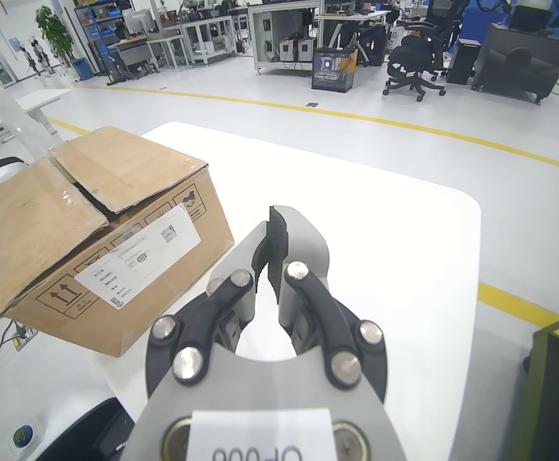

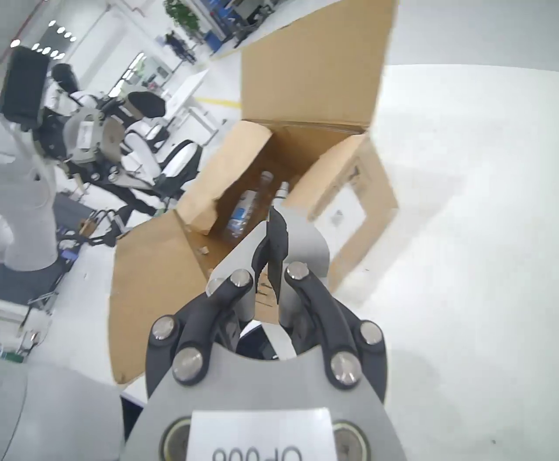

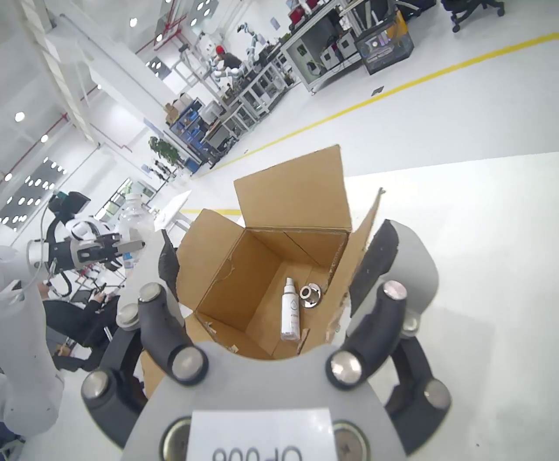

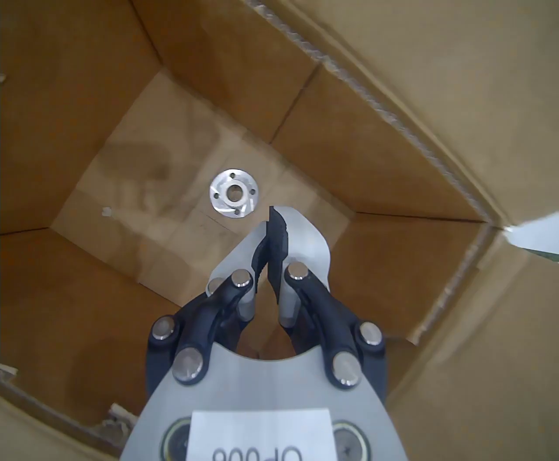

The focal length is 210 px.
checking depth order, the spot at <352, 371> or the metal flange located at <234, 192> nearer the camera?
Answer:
spot at <352, 371>
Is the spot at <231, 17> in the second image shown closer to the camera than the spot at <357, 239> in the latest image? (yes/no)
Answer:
no
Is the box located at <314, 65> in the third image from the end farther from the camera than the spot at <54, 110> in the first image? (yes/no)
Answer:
no
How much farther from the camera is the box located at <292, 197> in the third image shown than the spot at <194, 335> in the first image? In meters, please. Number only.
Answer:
0.301
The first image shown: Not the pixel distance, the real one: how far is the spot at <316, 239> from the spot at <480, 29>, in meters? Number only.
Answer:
4.374
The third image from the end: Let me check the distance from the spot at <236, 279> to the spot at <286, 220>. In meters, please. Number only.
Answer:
0.037
